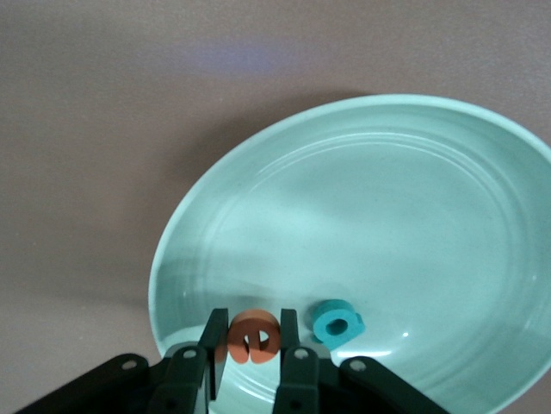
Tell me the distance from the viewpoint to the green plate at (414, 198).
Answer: Roughly 15.3 cm from the viewpoint.
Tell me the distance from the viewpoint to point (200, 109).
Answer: Roughly 14.1 cm from the viewpoint.
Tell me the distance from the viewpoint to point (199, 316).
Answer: Roughly 17.0 cm from the viewpoint.
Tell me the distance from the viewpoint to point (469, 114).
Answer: Roughly 11.6 cm from the viewpoint.
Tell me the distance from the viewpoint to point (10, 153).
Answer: Roughly 14.7 cm from the viewpoint.
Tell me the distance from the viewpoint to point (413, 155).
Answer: Roughly 14.4 cm from the viewpoint.
